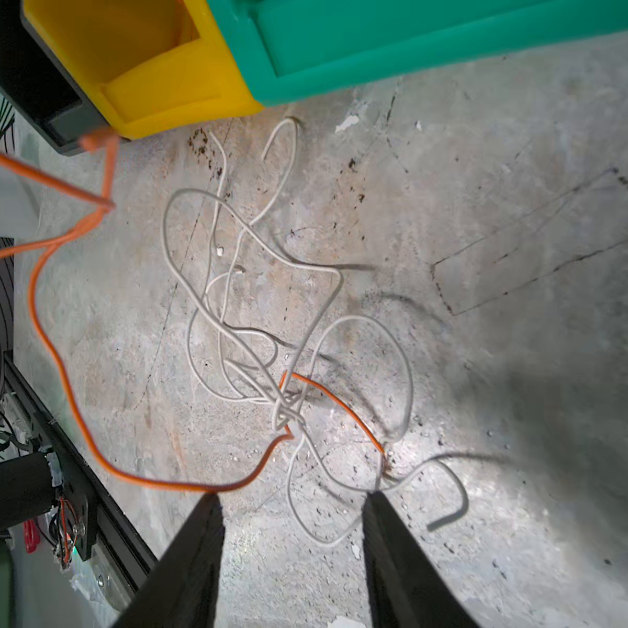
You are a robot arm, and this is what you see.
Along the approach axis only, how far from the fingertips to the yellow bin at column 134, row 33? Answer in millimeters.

185 millimeters

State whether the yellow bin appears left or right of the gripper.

Left

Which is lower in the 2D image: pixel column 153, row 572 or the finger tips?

Pixel column 153, row 572

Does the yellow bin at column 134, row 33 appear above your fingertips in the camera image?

Yes

